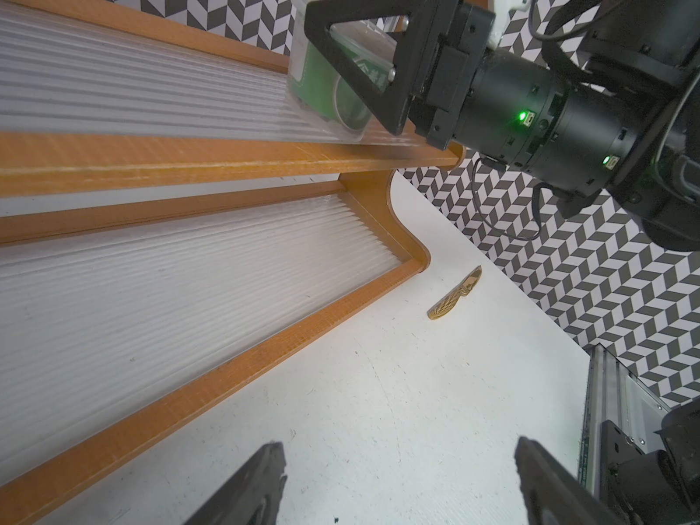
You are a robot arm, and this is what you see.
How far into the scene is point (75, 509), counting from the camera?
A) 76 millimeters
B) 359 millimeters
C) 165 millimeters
C) 165 millimeters

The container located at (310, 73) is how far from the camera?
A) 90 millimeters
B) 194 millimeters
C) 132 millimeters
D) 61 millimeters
B) 194 millimeters

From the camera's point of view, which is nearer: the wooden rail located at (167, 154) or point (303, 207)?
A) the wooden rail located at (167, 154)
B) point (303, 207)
A) the wooden rail located at (167, 154)

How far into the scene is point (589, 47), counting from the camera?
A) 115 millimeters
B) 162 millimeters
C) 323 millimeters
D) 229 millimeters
B) 162 millimeters

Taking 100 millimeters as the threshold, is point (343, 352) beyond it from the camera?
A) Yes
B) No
A) Yes

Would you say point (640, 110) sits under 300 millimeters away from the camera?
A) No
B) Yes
B) Yes

